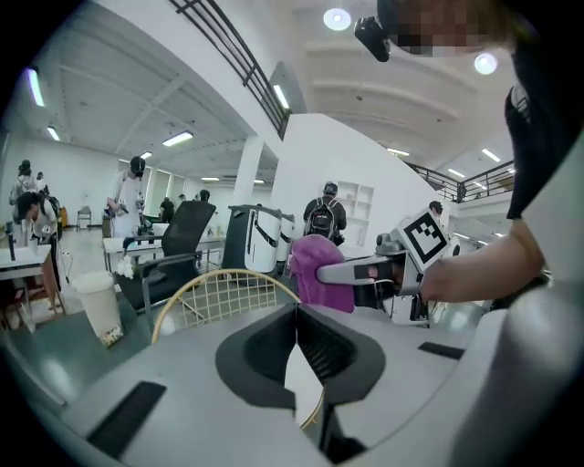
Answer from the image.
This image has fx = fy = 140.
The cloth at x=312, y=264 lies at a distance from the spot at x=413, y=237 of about 0.5 feet.
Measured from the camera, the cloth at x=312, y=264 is 0.7 feet away.
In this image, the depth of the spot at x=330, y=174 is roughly 8.4 feet.
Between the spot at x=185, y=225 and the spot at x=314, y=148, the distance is 9.3 feet.
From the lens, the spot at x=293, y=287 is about 6.6 feet away.
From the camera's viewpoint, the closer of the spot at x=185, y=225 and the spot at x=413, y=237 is the spot at x=413, y=237.
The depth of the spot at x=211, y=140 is 8.7 feet.
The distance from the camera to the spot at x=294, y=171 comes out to 9.1 feet.
